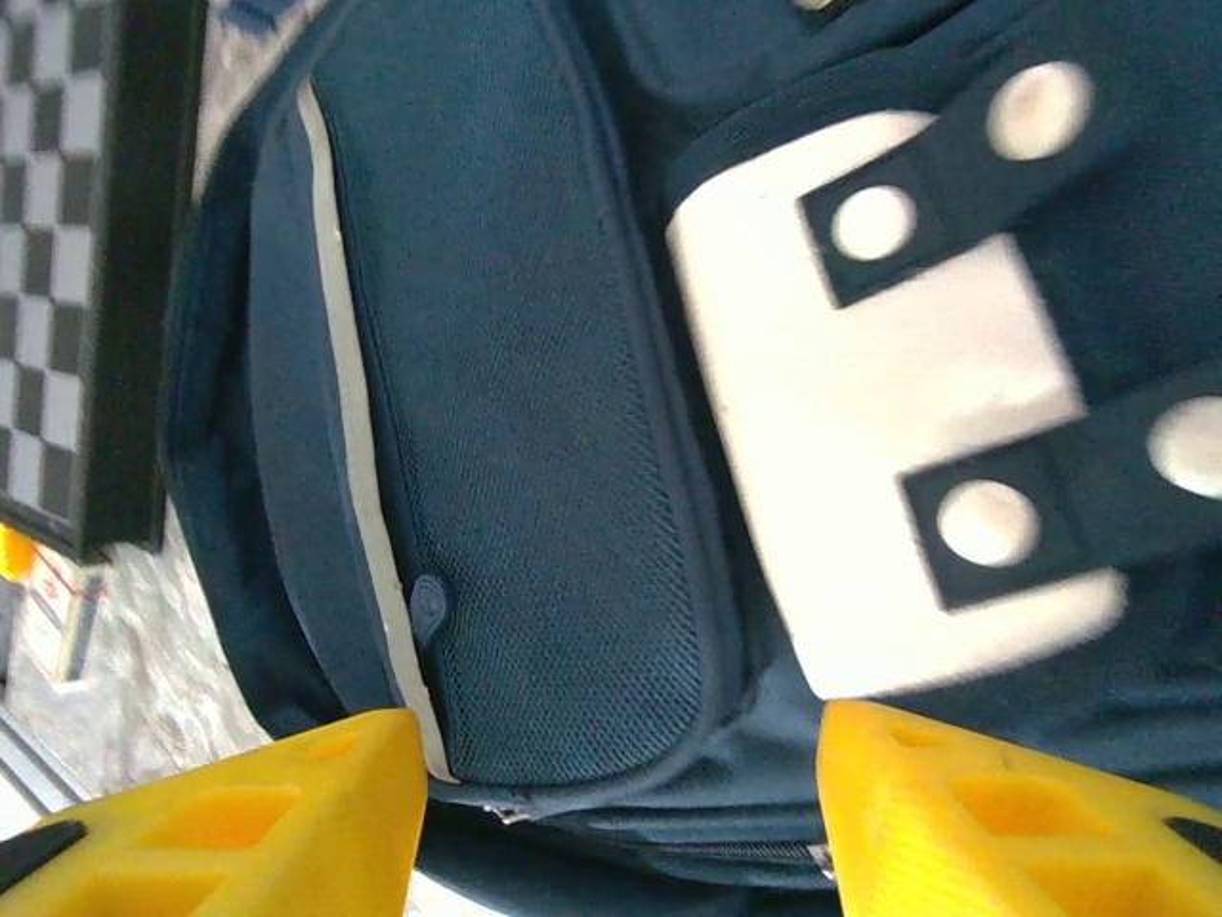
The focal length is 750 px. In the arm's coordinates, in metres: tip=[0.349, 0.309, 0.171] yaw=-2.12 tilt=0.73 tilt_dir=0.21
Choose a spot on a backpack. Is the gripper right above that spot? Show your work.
Backpack: pixel (673, 373)
Going straight down, the gripper lands at: (787, 653)
Gap right in the image: about -0.024 m
Gap up in the image: about 0.056 m
Image right, in the arm's axes = (cos(yaw), sin(yaw)) = (cos(-2.12), sin(-2.12)) = (-0.522, -0.853)
Image up, in the arm's axes = (-sin(yaw), cos(yaw)) = (0.853, -0.522)
Move = gap right * image right + gap up * image up = -0.024 * (-0.522, -0.853) + 0.056 * (0.853, -0.522) = (0.060, -0.009) m
Goal = tip + move = (0.349, 0.309) + (0.060, -0.009) = (0.409, 0.300) m
Distance to move = sqrt(0.060^2 + (-0.009)^2) = 0.061 m
Lined up (within 0.02 m)? 0.061 >= 0.02, so no
